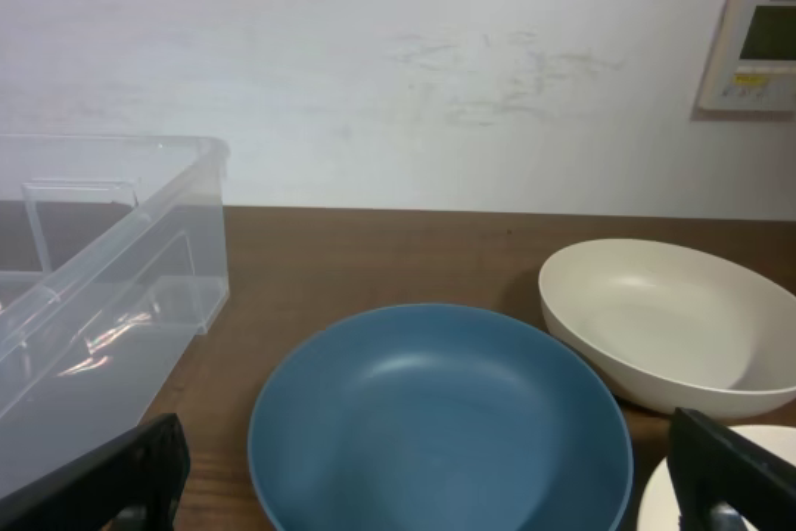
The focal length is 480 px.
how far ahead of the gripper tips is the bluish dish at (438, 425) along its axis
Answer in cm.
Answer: 17.1
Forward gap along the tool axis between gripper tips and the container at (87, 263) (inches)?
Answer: 5.2
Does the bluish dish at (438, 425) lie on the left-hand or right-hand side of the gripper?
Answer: right
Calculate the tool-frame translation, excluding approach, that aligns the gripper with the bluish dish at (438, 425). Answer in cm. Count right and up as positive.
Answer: [1.4, -15.7]
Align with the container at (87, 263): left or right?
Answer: left
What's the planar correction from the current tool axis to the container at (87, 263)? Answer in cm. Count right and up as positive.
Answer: [-15.6, -2.2]
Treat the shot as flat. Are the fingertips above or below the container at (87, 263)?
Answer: below
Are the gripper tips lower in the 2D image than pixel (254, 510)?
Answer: no
